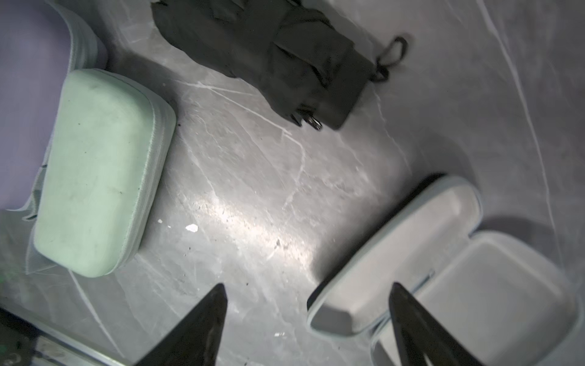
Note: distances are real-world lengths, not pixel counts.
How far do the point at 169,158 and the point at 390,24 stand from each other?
23.9cm

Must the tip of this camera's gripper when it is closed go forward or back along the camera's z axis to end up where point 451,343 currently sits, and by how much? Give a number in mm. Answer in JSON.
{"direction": "back", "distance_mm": 38}

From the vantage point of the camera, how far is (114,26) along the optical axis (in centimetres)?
19.3

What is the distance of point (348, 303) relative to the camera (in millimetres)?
221

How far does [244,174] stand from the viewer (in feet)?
0.679

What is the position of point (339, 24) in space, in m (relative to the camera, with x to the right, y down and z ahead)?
(0.033, -0.126, 0.179)

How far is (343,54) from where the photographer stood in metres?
0.144

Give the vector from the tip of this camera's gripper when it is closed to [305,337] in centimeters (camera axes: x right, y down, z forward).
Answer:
(0.3, 11.7, 13.6)

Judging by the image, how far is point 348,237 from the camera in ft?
0.688

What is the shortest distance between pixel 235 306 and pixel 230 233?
0.083 m

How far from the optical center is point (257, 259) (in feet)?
0.724

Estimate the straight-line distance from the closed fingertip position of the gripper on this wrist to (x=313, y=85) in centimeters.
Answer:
12.3

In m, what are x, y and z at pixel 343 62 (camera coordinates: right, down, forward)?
(0.030, -0.077, 0.146)

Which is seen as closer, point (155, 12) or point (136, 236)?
point (155, 12)

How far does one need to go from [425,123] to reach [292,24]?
0.453 ft

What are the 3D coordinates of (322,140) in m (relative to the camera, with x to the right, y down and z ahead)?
(0.020, -0.034, 0.196)

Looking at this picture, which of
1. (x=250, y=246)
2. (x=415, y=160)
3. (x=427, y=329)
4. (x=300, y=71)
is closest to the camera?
(x=427, y=329)

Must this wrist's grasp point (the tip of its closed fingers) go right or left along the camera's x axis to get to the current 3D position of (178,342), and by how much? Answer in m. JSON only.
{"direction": "left", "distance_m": 0.041}

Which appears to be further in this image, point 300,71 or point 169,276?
point 169,276

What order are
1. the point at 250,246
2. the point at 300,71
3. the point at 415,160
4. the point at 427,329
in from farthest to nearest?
the point at 250,246 → the point at 415,160 → the point at 300,71 → the point at 427,329

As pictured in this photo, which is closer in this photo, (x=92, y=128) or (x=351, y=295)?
(x=92, y=128)

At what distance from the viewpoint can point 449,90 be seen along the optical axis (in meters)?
0.182

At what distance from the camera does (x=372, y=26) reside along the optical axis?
178 millimetres

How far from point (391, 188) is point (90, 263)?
28.9cm

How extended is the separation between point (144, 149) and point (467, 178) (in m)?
0.290

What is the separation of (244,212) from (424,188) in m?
0.179

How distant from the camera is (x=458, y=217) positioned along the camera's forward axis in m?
0.199
